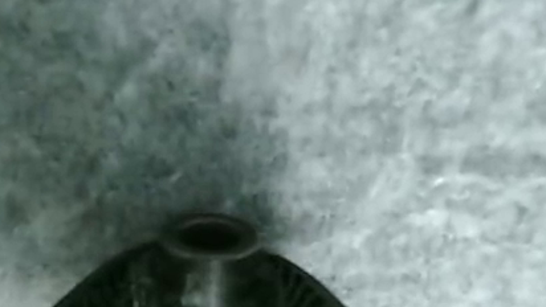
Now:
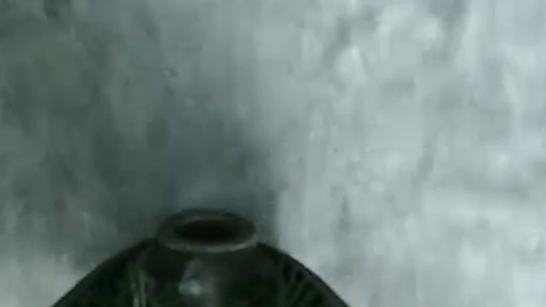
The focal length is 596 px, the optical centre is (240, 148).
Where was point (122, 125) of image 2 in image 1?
out of view
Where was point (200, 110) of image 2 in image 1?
out of view
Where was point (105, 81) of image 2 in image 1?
out of view
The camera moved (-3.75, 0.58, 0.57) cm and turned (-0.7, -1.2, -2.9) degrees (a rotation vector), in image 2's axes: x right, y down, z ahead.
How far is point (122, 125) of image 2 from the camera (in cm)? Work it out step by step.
In image 1: out of view, so can't triangulate
Estimated depth ≈ 11.2 cm
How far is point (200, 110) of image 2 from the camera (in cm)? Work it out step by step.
In image 1: out of view, so can't triangulate
Estimated depth ≈ 11.1 cm
